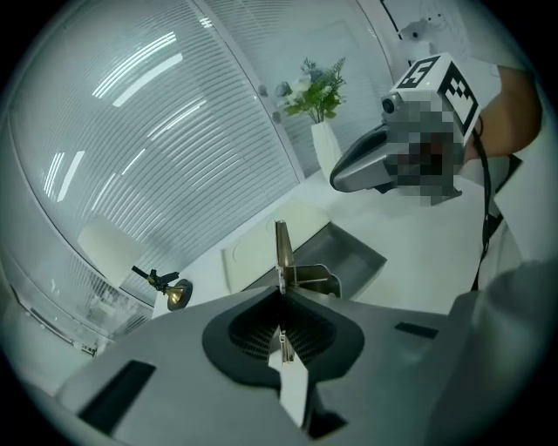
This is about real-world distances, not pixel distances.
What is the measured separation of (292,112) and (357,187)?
27.9 cm

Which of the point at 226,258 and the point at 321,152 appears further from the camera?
the point at 321,152

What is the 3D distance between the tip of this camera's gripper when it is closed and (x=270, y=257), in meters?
0.14

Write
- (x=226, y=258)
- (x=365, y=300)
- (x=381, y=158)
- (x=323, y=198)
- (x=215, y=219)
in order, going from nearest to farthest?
(x=381, y=158)
(x=365, y=300)
(x=226, y=258)
(x=323, y=198)
(x=215, y=219)

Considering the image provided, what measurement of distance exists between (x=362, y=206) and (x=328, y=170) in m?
0.15

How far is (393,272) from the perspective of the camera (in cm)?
17.9

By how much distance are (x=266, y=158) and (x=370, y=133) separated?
1.390 feet

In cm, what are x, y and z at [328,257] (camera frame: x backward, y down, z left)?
(-25.9, 7.3, -10.2)

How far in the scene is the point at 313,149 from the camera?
0.55 meters

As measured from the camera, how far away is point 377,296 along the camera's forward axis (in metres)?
0.17

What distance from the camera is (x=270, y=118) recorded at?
408 millimetres

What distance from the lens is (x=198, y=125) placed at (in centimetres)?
34.3

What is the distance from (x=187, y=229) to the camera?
0.48 m

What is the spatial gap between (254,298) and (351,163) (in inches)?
6.13

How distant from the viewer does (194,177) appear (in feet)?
1.36

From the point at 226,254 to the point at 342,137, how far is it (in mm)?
735

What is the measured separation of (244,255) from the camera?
28.1 cm

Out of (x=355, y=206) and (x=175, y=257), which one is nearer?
(x=355, y=206)

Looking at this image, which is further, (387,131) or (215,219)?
(215,219)

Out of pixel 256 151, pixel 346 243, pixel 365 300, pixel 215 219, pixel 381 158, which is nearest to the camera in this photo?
pixel 381 158

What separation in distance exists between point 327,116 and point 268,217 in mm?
343

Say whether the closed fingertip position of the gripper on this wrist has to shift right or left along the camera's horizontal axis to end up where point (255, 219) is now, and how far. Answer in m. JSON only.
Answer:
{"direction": "left", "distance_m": 0.110}

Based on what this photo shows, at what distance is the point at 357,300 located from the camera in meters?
0.18

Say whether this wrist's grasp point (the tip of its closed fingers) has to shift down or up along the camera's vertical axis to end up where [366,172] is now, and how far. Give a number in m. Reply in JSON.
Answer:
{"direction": "up", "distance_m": 0.102}

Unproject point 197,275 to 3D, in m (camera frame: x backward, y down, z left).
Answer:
(-0.447, 0.209, 0.319)

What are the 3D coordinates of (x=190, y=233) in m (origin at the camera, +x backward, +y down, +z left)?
(-0.493, 0.048, 0.373)

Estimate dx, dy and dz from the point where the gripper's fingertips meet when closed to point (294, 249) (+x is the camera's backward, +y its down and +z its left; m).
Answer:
(-0.126, -0.004, -0.019)
